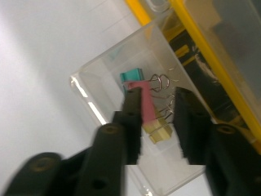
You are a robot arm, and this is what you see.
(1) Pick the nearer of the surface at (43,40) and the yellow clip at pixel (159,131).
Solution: The yellow clip at pixel (159,131) is in front.
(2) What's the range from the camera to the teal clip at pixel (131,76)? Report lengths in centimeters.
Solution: 19.5 cm from the camera.
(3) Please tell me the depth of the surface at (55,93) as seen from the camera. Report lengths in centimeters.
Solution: Roughly 24.0 cm.
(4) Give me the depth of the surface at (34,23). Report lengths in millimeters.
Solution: Around 238 mm.
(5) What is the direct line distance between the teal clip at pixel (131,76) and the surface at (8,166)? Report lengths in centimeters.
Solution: approx 20.5 cm
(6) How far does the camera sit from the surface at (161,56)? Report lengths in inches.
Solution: It's about 9.1 in away.
